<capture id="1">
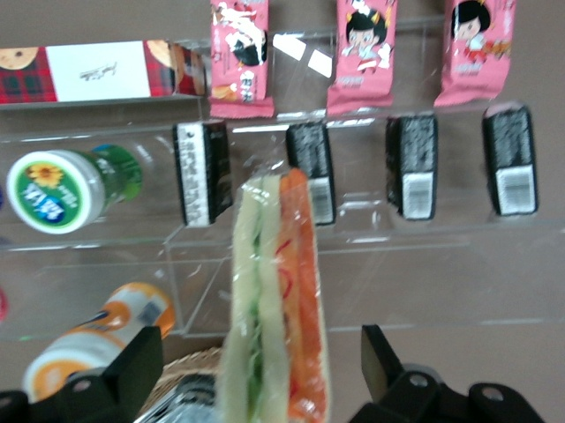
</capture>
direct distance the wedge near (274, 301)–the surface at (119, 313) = 4 in
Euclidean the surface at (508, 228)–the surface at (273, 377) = 13 in
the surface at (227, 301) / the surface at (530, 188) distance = 13 in
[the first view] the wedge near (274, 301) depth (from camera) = 7 in
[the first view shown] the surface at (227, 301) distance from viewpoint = 16 in
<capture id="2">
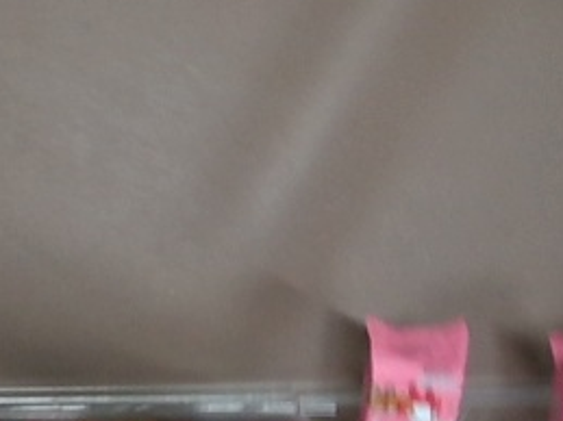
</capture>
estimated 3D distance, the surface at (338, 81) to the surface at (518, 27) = 4 in
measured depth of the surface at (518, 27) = 21 in
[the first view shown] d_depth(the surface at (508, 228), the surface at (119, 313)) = 6 in
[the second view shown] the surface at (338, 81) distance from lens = 20 in
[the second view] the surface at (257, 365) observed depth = 20 in
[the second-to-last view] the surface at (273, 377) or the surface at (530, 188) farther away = the surface at (530, 188)
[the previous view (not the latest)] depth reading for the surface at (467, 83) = 11 in
